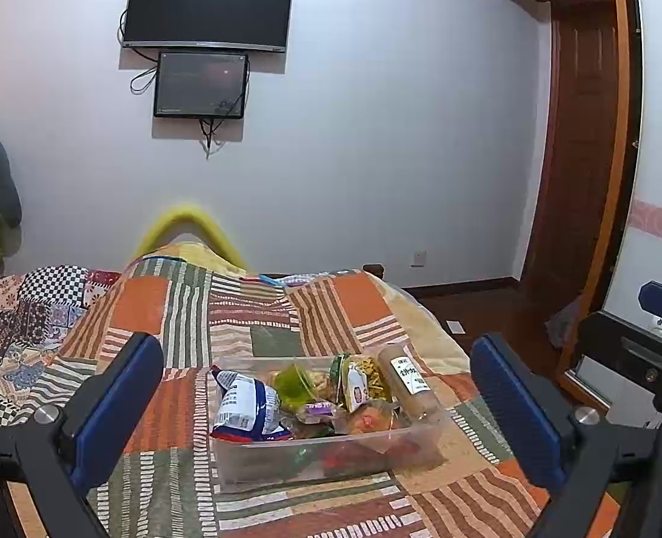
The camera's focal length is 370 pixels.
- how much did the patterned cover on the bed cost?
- i can't tell its price from a photo.
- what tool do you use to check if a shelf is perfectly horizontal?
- a spirit level
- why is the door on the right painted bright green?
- it isn't, it's brown
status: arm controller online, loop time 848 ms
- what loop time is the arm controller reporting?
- 848 ms
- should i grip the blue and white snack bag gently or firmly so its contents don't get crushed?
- gently
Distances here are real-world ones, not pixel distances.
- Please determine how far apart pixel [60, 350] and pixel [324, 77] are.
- 1.507 meters.
